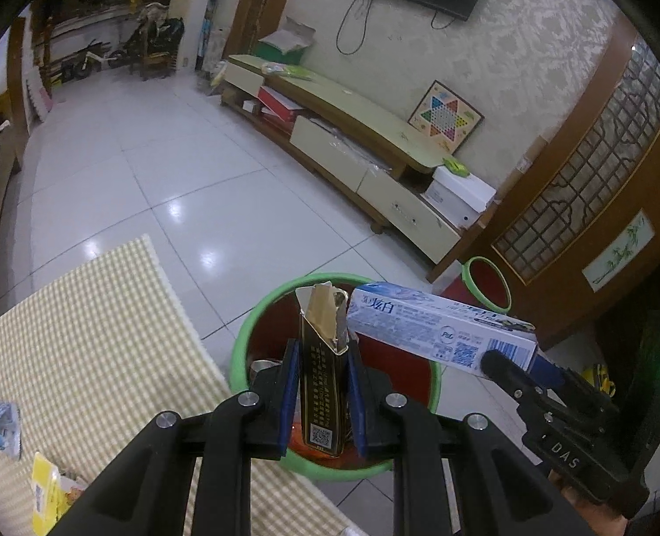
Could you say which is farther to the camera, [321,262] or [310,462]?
[321,262]

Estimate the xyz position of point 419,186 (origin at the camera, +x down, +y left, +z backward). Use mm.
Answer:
(-336, -365, -1028)

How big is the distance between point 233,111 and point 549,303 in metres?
2.211

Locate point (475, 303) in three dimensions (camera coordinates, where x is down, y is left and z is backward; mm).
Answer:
(113, -495, -819)

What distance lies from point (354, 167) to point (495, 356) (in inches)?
42.46

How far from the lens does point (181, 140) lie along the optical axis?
1.188 m

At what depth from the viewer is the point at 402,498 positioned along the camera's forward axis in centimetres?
3.8

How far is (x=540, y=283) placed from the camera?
1012 millimetres

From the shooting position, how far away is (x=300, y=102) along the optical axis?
112.4 centimetres

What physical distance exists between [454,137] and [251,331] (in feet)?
4.110

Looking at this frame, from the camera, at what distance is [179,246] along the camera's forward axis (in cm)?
81.1

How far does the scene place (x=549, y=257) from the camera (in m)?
0.934

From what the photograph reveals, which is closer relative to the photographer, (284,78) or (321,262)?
(321,262)

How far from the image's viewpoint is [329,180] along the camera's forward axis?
123.0 cm

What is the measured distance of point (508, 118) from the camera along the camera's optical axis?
86.8cm

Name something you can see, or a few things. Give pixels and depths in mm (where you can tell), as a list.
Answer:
- yellow pack (46, 496)
- checked tablecloth table (94, 338): 202 mm

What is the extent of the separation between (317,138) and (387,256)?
62.7 centimetres

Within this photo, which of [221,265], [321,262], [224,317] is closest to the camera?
[224,317]
